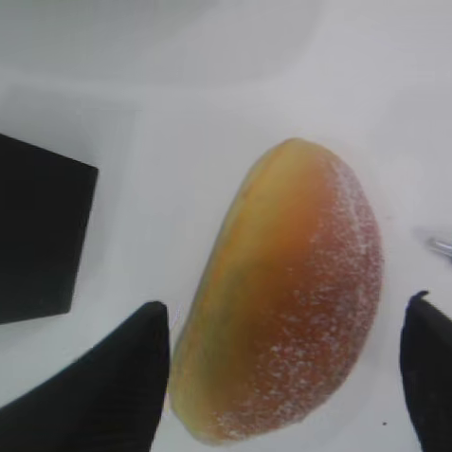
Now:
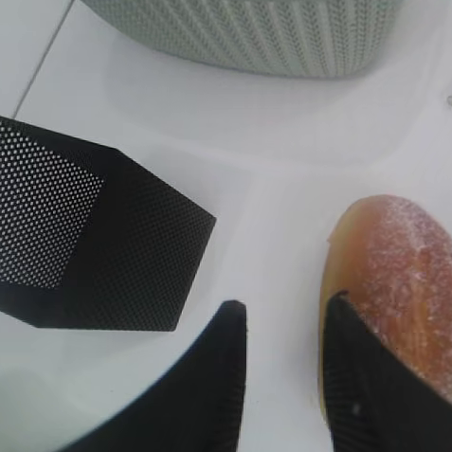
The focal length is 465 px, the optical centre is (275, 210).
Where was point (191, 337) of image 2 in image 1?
[90, 317]
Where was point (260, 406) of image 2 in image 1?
hidden
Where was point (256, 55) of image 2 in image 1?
out of view
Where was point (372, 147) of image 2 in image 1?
[280, 55]
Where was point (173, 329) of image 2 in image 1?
[67, 310]
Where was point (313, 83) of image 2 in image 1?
out of view
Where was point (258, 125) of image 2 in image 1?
[137, 45]
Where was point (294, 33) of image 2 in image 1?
out of view
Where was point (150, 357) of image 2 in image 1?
[44, 347]
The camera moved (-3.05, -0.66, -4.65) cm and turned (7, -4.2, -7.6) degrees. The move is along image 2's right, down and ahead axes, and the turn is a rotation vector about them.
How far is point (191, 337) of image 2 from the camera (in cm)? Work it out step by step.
Same point in image 1: (90, 317)
Lens distortion: small
Without the rotation = (90, 317) rotated by (-7, 4.2, 7.6) degrees = (107, 351)
Parallax in x = 107 - 191 = -84 px
Pixels from centre = 107 - 275 = -168 px
Depth = (focal length · move right - pixels from centre · move ahead) / parallax = (465 · (-3.05) - (-168) · (-4.65)) / (-84) = (-1418.25 - 781.2) / (-84) = -2199.45 / (-84) = 26.2 cm
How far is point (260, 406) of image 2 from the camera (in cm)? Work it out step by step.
Same point in image 1: hidden, so can't triangulate
Estimated depth ≈ 24.6 cm
